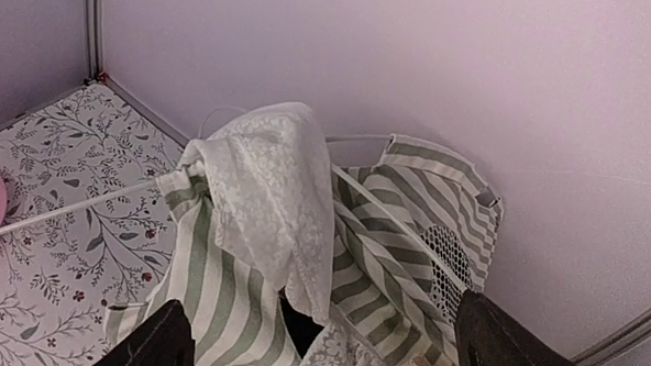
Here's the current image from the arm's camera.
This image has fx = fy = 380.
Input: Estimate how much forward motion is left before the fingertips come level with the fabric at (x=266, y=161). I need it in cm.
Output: 7.6
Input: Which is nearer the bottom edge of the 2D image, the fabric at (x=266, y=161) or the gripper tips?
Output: the gripper tips
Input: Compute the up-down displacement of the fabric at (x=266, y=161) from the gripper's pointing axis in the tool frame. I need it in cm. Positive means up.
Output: 0.7
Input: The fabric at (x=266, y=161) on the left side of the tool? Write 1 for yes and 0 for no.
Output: 1
